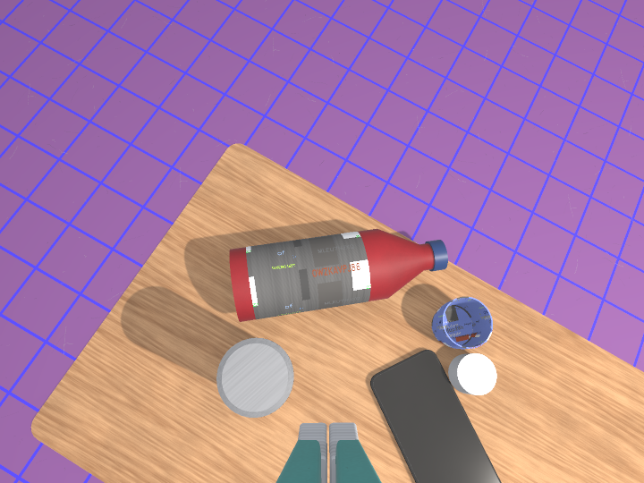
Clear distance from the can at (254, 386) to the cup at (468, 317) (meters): 0.14 m
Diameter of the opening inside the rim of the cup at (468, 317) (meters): 0.05 m
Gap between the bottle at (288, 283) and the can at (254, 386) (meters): 0.02 m
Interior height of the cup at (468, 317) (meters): 0.04 m
